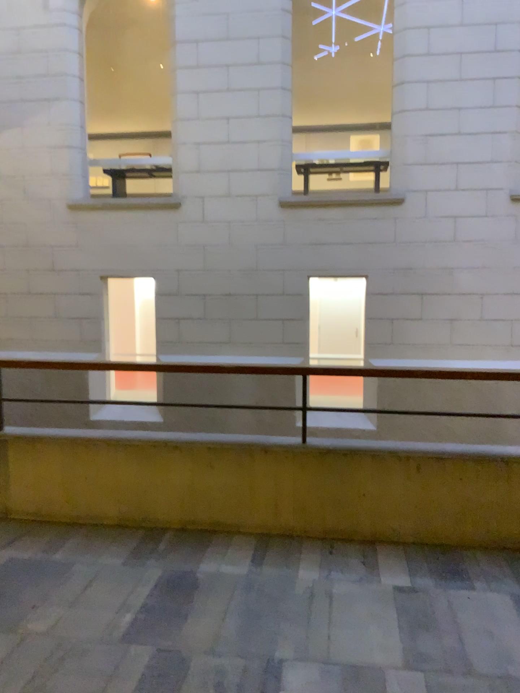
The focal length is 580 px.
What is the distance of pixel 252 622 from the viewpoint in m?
2.35

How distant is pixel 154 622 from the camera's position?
92.5 inches

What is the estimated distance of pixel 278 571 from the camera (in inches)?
109

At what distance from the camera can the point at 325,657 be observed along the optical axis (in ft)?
7.00

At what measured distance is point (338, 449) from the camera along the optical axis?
3139 mm

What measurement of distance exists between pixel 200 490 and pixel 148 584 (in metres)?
0.70

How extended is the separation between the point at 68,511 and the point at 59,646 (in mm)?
1252

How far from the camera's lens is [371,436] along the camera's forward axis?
3162mm

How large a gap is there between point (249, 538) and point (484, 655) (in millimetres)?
1321

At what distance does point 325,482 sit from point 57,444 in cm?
157

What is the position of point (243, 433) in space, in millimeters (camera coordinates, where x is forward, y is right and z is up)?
(3227, -85, -526)

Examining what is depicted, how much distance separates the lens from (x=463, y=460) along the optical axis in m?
3.06

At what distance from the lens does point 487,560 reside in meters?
2.88

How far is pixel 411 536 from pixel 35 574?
6.30ft

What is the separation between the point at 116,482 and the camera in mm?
3334

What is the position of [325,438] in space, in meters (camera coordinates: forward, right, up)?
(3.17, 0.36, -0.55)

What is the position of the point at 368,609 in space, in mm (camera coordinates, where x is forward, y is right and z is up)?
(2455, 465, -1148)

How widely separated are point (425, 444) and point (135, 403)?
5.44 ft
